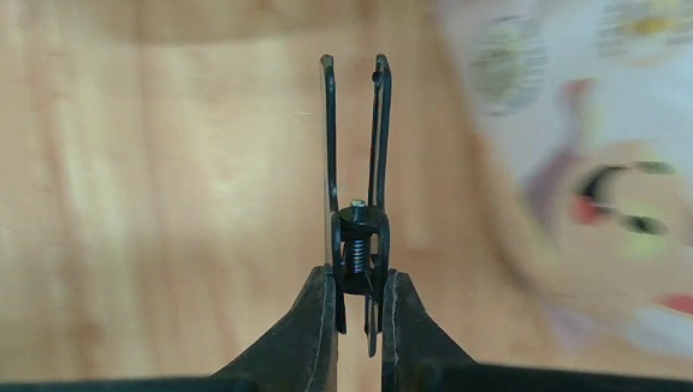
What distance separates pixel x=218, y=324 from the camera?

approx. 350 millimetres

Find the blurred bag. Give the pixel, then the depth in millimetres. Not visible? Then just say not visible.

x=671, y=144, 195 millimetres

